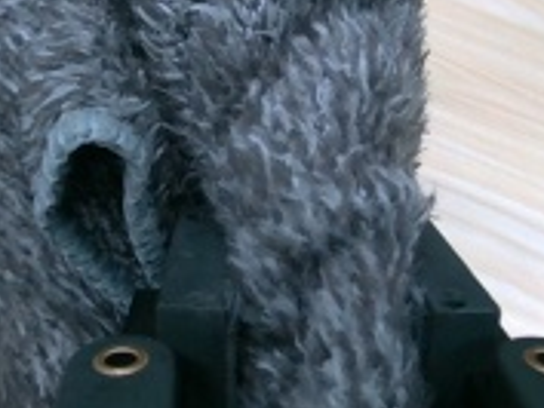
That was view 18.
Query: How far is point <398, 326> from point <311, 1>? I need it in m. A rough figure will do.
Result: 0.04 m.
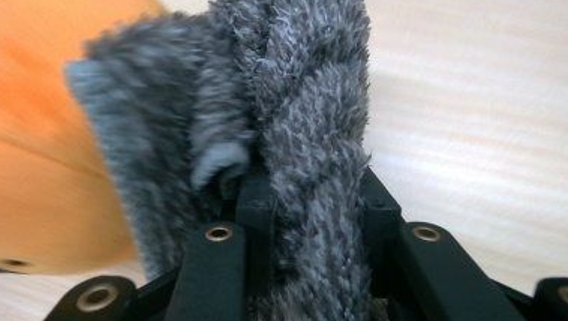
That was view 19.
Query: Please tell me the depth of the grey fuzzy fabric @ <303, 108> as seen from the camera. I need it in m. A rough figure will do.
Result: 0.08 m.
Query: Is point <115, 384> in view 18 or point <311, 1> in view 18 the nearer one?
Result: Point <115, 384> in view 18.
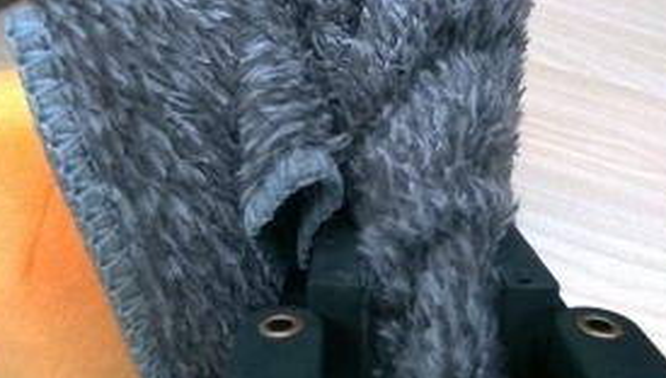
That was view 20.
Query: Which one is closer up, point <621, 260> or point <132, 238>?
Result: Point <132, 238>.
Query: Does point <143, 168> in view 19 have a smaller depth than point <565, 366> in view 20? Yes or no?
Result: No.
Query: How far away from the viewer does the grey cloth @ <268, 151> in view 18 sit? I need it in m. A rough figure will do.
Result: 0.08 m.
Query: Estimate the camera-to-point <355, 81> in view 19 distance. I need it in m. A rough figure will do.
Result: 0.09 m.
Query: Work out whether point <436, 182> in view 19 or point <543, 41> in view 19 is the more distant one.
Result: Point <543, 41> in view 19.
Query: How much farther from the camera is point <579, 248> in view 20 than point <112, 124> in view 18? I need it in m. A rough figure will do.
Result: 0.14 m.
